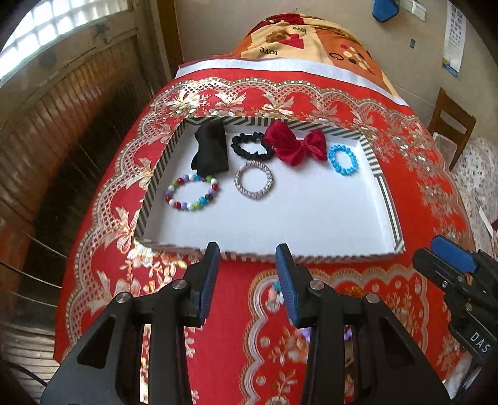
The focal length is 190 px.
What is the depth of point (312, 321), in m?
0.07
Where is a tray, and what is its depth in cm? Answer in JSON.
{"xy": [329, 217], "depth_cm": 24.2}
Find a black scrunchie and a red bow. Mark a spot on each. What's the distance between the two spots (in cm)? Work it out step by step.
Black scrunchie: pixel (242, 138), depth ≈ 30.8 cm
Red bow: pixel (289, 149), depth ≈ 28.0 cm
Offset across the image ≈ 7.6 cm
Depth offset = 30.8 - 28.0 = 2.8 cm
Straight-line distance = sqrt(offset across the image^2 + depth offset^2) = sqrt(7.6^2 + 2.8^2) = 8.1 cm
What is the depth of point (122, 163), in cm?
30.2
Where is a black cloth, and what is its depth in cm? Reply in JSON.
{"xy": [210, 160], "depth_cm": 25.6}
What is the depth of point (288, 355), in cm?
15.7
